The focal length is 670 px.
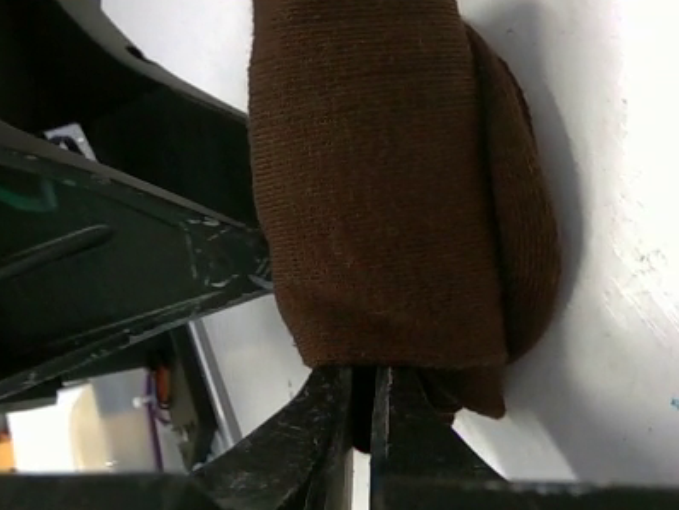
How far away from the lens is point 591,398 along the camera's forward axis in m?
0.127

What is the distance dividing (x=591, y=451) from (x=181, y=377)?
1.026 feet

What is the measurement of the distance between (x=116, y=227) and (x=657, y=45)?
109 mm

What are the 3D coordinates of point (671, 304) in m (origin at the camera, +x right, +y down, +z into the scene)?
(0.056, 0.008, 0.108)

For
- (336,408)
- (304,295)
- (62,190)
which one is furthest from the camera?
(62,190)

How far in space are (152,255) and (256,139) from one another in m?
0.040

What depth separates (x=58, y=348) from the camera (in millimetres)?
156

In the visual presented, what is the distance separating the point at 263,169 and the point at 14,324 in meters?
0.077

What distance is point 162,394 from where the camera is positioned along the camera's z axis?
17.56 inches

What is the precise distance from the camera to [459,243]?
0.121 m

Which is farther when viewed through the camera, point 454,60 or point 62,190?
point 62,190

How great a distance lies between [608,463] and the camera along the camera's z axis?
125 millimetres

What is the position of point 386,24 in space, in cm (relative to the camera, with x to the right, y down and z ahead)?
(0.8, -3.9, 11.5)

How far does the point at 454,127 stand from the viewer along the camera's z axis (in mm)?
119

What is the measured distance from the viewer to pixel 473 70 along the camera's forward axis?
124 mm

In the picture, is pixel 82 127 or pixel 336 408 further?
pixel 82 127

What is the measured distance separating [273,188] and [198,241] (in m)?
0.029

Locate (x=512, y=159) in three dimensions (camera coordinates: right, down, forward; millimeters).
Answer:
(32, -17, 121)

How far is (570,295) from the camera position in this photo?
0.128m

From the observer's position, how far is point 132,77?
20.3cm

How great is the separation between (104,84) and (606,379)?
16.4 cm

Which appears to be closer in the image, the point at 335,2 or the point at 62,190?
the point at 335,2

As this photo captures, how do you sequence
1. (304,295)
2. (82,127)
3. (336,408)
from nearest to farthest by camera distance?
1. (336,408)
2. (304,295)
3. (82,127)
